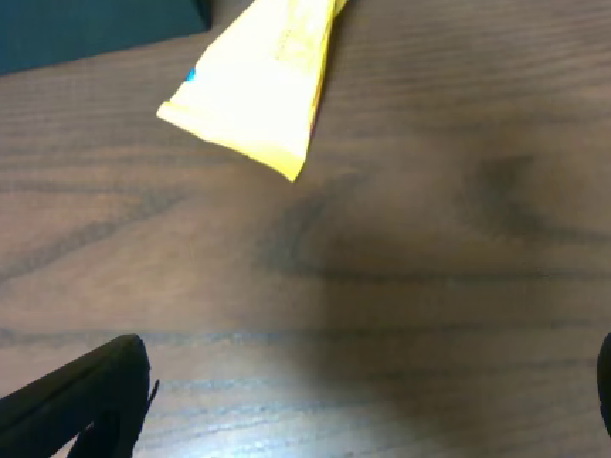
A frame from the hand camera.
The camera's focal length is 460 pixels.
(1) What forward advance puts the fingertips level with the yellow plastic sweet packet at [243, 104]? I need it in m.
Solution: 0.130 m
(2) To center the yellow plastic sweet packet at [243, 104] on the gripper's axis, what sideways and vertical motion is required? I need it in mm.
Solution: left by 55 mm / up by 26 mm
